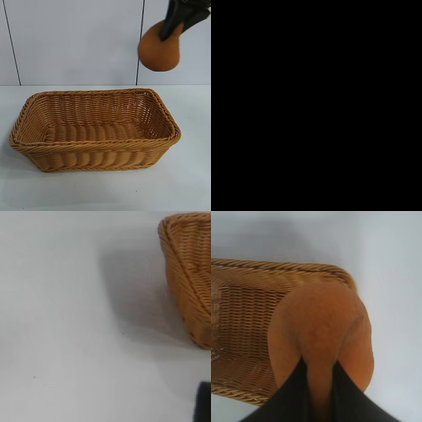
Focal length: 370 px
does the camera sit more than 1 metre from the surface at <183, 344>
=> No.
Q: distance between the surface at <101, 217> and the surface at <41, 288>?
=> 0.188 metres.
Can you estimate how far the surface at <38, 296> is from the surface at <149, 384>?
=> 0.191 metres.
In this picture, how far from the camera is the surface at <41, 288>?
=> 0.521 metres.
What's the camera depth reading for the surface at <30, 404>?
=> 0.411 metres.
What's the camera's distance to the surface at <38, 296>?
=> 0.511 metres.
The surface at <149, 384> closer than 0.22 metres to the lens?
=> No.
